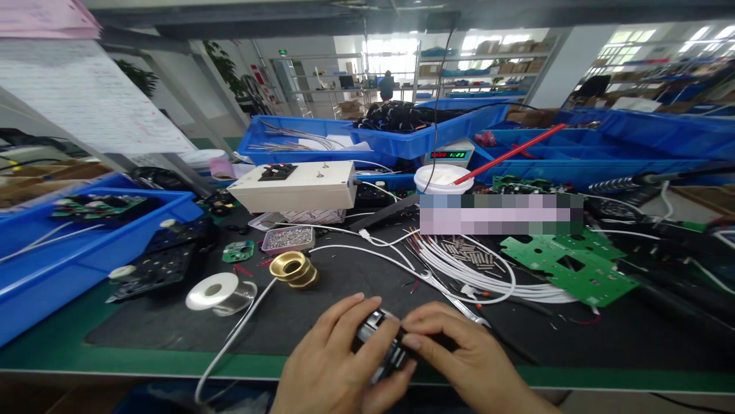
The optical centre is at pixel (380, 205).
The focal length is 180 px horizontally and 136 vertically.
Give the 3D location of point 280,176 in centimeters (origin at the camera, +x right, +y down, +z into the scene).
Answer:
(-17.7, -6.9, 31.7)

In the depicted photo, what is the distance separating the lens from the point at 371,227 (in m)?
0.405

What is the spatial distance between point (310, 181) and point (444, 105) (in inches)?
26.85

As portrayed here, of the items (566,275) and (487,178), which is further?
(487,178)

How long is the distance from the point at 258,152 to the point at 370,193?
30.4cm

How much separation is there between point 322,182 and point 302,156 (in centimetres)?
23.9

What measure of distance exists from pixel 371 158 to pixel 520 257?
0.475m

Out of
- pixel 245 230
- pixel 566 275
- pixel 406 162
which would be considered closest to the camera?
pixel 566 275

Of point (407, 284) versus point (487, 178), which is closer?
point (407, 284)

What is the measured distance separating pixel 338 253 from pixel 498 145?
710mm

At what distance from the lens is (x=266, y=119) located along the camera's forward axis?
1.908 feet

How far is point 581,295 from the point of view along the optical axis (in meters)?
0.255

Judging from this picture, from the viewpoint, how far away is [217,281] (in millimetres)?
254

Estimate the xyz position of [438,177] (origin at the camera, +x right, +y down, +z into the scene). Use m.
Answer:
(0.146, -0.095, 0.450)

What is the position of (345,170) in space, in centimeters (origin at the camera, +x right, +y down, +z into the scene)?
(-6.5, -8.7, 33.0)

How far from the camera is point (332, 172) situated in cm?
32.5

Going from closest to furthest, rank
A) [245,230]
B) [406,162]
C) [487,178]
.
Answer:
[245,230] < [487,178] < [406,162]

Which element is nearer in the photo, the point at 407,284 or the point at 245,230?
the point at 407,284

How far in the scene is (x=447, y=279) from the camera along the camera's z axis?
0.294 meters

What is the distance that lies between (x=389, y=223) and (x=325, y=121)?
550 mm

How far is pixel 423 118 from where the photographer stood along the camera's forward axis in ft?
1.569

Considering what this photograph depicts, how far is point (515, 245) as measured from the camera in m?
0.319

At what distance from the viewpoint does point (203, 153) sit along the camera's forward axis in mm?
559
